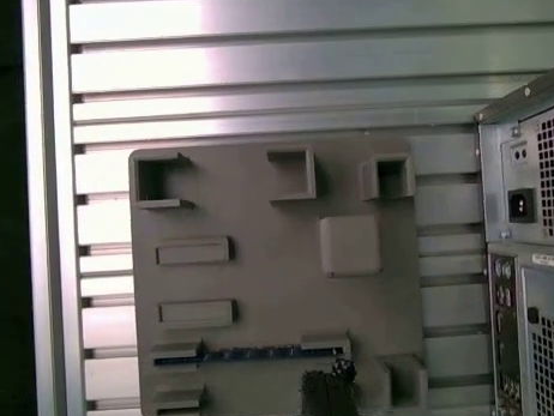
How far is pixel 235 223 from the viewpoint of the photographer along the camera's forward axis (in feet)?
1.19

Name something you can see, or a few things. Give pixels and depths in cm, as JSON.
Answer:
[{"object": "grey holder plate", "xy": [263, 273], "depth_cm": 36.2}]

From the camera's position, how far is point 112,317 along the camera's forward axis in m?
0.37

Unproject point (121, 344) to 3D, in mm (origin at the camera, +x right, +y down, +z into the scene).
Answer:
(-120, 105, 371)

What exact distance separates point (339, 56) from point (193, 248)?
0.615 feet

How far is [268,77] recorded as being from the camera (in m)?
0.37

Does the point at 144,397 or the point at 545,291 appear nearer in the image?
the point at 545,291

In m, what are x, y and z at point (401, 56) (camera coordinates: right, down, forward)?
(0.099, -0.120, 0.372)

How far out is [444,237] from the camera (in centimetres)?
36.7

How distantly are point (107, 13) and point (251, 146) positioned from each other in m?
0.16

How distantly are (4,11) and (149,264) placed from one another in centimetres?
113.0

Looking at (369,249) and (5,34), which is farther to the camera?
(5,34)

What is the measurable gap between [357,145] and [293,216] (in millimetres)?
74

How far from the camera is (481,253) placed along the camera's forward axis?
0.37 meters

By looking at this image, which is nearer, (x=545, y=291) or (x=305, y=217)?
(x=545, y=291)

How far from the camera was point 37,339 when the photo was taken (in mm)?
372

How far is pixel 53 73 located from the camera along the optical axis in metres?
0.38

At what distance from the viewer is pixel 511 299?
324 mm
